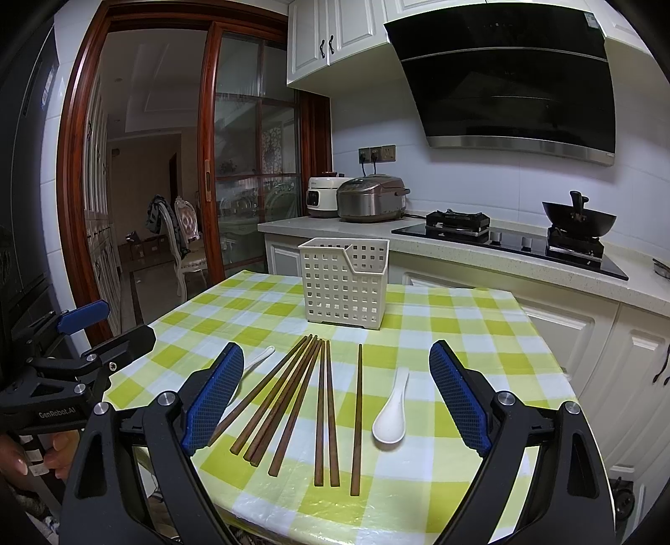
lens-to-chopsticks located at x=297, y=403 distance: 11.4 in.
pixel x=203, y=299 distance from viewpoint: 23.8 in.
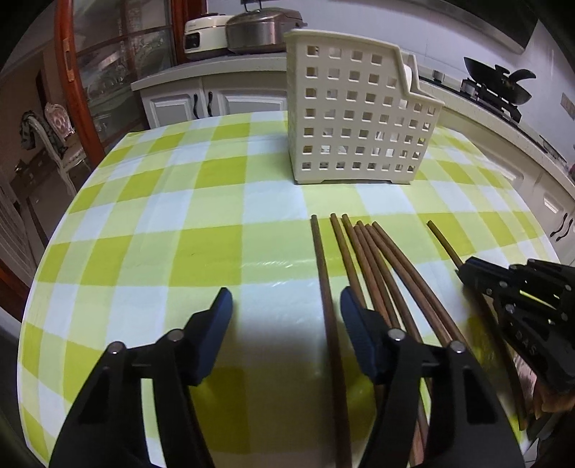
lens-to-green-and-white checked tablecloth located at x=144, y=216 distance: 7.7 in.
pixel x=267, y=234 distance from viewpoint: 7.1 in.
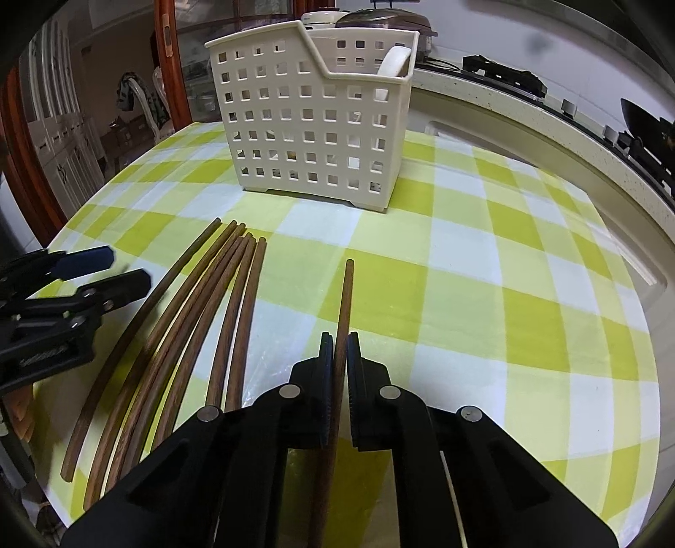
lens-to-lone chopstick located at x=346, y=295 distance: 6.0 in.
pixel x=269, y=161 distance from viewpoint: 7.7 in.
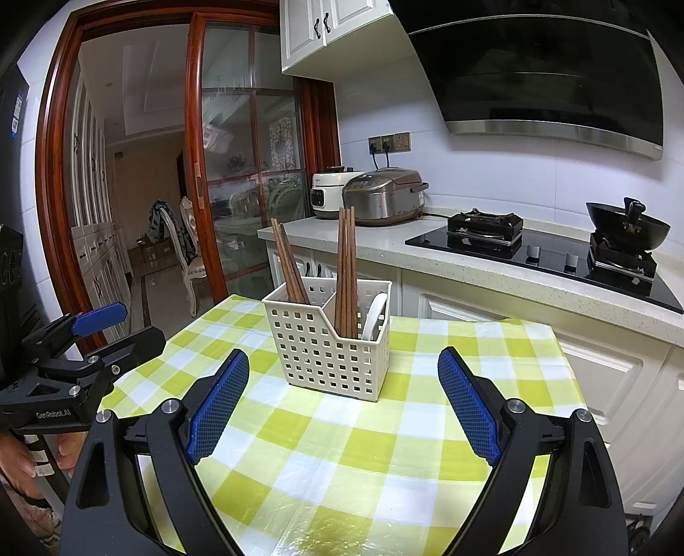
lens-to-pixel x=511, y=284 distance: 17.7 in.
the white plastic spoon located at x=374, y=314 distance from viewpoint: 13.2 in.
